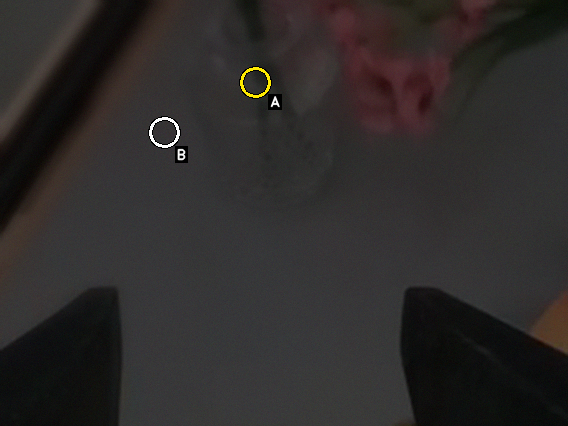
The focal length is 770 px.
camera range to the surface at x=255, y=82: 0.33 metres
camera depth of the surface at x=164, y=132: 0.43 metres
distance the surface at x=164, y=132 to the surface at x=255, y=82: 0.11 metres
